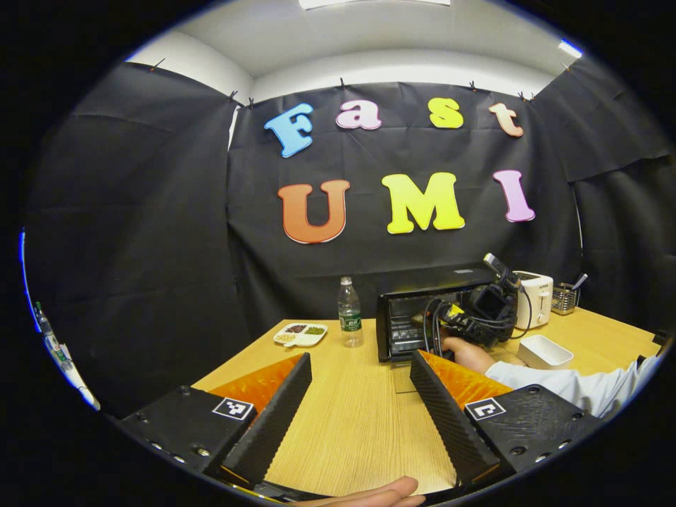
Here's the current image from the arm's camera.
Where in the image do you see a wooden table, and how far from the camera (in cm)? (353, 422), 25.8 cm
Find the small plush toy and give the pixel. I can't find the small plush toy in this picture.
Measure the straight-line distance from the spot at pixel (310, 117) to the spot at pixel (291, 310). Reply in plain English. That's roughly 104.1 cm.
Is the spot at pixel (324, 289) nearer the camera than the white toaster at (536, 300) is? Write 1 for yes and 0 for no. 0
